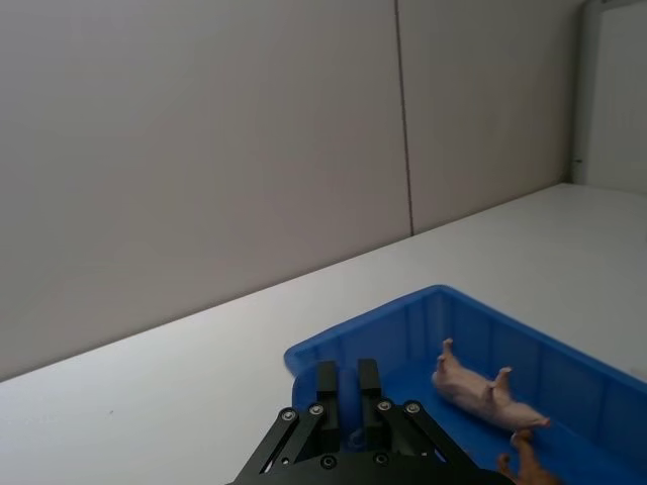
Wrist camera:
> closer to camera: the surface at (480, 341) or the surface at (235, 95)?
The surface at (480, 341) is closer.
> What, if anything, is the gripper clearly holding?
Nothing is clearly held.
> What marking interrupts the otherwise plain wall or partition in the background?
A dark vertical line.
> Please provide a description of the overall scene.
A black gripper extends from the bottom of the view over a blue tray resting on a white surface. Inside the tray, a pale pink animal figure lies on its side or back, with a brown object partly visible near the bottom. A plain, light-coloured wall or partition with a dark vertical seam stands behind the surface.
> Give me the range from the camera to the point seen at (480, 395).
I'd estimate 0.305 meters.
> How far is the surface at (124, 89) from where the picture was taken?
0.434 meters, roughly.
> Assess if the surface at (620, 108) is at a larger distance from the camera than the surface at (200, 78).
yes
